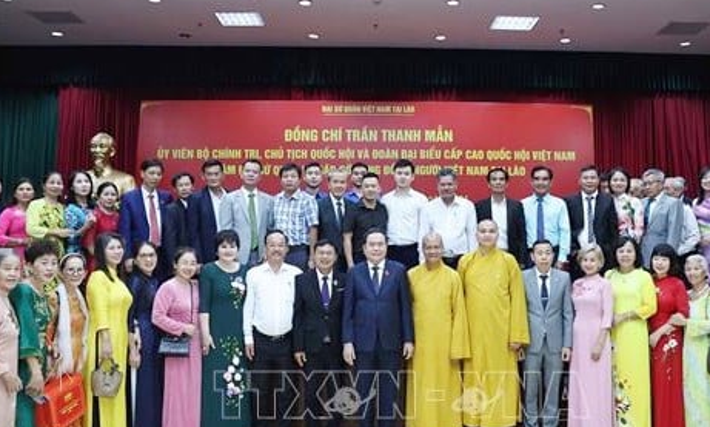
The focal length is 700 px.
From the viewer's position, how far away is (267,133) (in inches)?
327

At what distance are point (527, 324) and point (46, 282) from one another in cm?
314

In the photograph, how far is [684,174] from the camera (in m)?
9.37

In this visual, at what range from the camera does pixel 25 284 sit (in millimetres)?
3788

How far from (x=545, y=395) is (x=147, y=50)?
22.1 ft

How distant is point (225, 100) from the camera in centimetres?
852

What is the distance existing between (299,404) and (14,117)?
6643mm

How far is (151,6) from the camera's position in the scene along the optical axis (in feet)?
25.1

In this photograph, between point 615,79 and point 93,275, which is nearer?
point 93,275

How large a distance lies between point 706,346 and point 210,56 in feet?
22.5

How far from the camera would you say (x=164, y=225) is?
5.93 metres

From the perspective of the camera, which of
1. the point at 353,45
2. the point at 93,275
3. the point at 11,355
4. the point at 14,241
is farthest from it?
the point at 353,45

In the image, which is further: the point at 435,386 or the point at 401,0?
the point at 401,0

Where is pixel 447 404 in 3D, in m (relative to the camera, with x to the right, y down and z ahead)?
(0.65, 1.34, 4.85)

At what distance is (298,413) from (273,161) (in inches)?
151

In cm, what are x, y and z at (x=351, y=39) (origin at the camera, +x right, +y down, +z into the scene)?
(-3, -213, 870)

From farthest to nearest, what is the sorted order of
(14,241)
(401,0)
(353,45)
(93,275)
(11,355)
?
(353,45) > (401,0) > (14,241) > (93,275) > (11,355)

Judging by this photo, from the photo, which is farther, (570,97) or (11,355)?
(570,97)

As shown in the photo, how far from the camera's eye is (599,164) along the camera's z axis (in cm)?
937

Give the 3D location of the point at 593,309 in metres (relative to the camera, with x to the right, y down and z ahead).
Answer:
(1.71, 0.68, 4.91)

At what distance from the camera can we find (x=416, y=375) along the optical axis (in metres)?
4.94

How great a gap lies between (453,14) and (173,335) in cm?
473

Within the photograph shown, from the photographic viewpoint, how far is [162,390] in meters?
4.91
